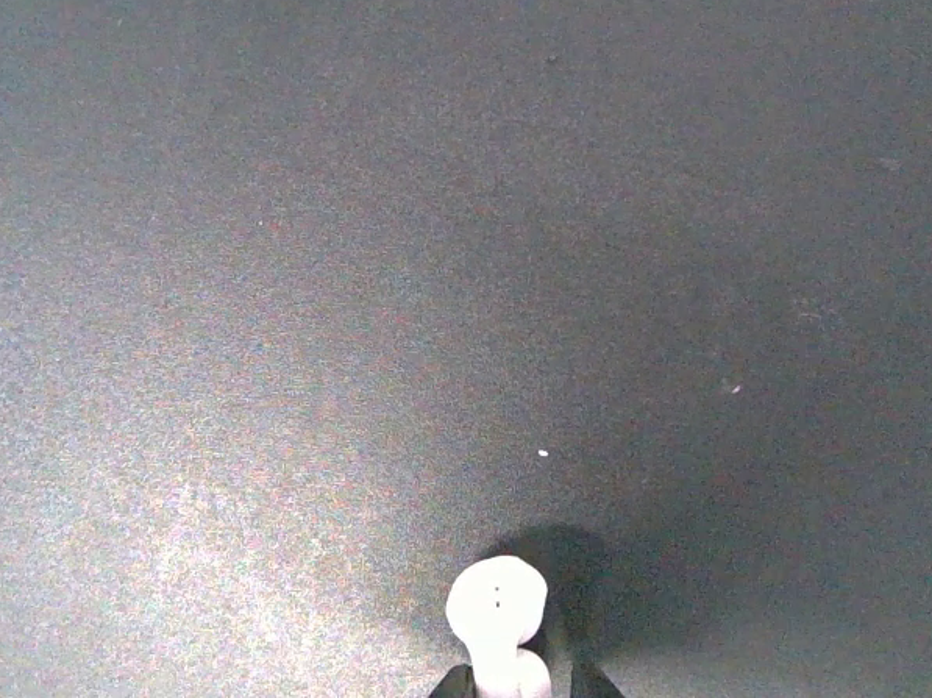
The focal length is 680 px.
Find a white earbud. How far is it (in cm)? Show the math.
Position in the image: (500, 589)
Endpoints: (453, 629), (539, 626)
Apparent size = √((539 - 453)² + (629 - 626)²) = 86 px
Actual size ≈ 1.4 cm
Distance = focal length × actual size / apparent size = 680 × 1.4 / 86 = 11.1 cm
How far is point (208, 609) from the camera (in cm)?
12.3
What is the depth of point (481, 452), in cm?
11.8
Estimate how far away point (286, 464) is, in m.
0.121
